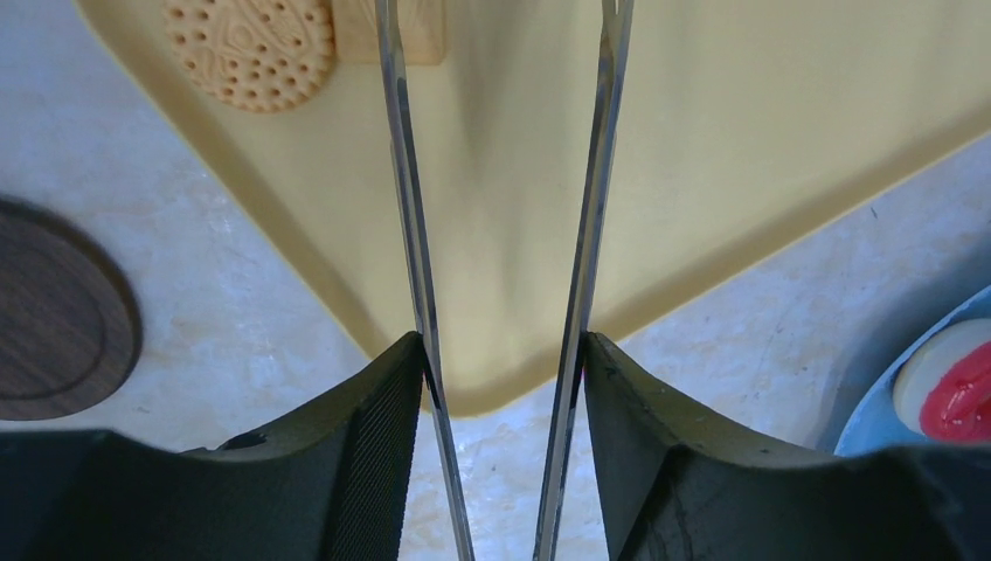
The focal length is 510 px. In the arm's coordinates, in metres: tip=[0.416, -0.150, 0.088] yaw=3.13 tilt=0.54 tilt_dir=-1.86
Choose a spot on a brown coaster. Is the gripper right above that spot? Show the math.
Brown coaster: at (54, 310)
Going straight down, the gripper lands at: (478, 274)
Error right in the picture ~ -0.157 m
Error up in the picture ~ -0.005 m
Picture right, in the arm's axes = (cos(yaw), sin(yaw)) = (cos(3.13), sin(3.13)) = (-1.000, 0.012)
Picture up, in the arm's axes = (-sin(yaw), cos(yaw)) = (-0.012, -1.000)
Move = error right * picture right + error up * picture up = -0.157 * (-1.000, 0.012) + (-0.005) * (-0.012, -1.000) = (0.157, 0.003) m
New position = tip + move = (0.416, -0.150) + (0.157, 0.003) = (0.573, -0.147) m
Distance to move = sqrt(0.157**2 + 0.003**2) = 0.157 m
Lined up (within 0.02 m)? 0.157 >= 0.02, so no
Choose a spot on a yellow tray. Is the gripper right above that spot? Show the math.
Yellow tray: at (725, 129)
Going straight down, the gripper lands at: (478, 274)
Error right in the picture ~ 0.099 m
Error up in the picture ~ 0.057 m
Picture right, in the arm's axes = (cos(yaw), sin(yaw)) = (cos(3.13), sin(3.13)) = (-1.000, 0.012)
Picture up, in the arm's axes = (-sin(yaw), cos(yaw)) = (-0.012, -1.000)
Move = error right * picture right + error up * picture up = 0.099 * (-1.000, 0.012) + 0.057 * (-0.012, -1.000) = (-0.100, -0.056) m
New position = tip + move = (0.416, -0.150) + (-0.100, -0.056) = (0.316, -0.206) m
Distance to move = sqrt((-0.100)**2 + (-0.056)**2) = 0.115 m
Lined up (within 0.02 m)? 0.115 >= 0.02, so no
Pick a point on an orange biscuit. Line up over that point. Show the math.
Orange biscuit: at (248, 47)
Going straight down, the gripper lands at: (478, 274)
Error right in the picture ~ -0.072 m
Error up in the picture ~ 0.083 m
Picture right, in the arm's axes = (cos(yaw), sin(yaw)) = (cos(3.13), sin(3.13)) = (-1.000, 0.012)
Picture up, in the arm's axes = (-sin(yaw), cos(yaw)) = (-0.012, -1.000)
Move = error right * picture right + error up * picture up = -0.072 * (-1.000, 0.012) + 0.083 * (-0.012, -1.000) = (0.071, -0.084) m
New position = tip + move = (0.416, -0.150) + (0.071, -0.084) = (0.487, -0.234) m
Distance to move = sqrt(0.071**2 + (-0.084)**2) = 0.110 m
Lined up already (within 0.02 m)? 0.110 >= 0.02, so no
